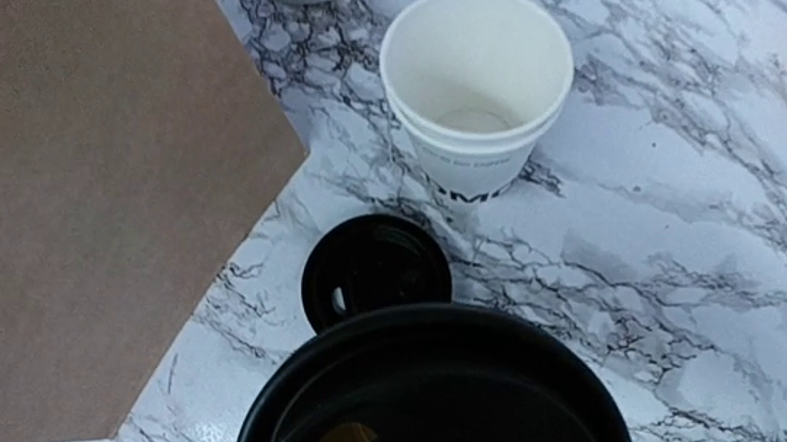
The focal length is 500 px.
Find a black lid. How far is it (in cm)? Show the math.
Position in the image: (376, 262)
Edges: (303, 283), (441, 250)
Apparent span = sqrt((441 - 303)^2 + (283 - 250)^2) = 142 px
Actual span: about 8.6 cm
Depth = focal length * actual span / apparent span = 500 * 8.6 / 142 = 30.3 cm
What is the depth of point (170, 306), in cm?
29.4
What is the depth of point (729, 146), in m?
0.336
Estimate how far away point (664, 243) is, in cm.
31.8
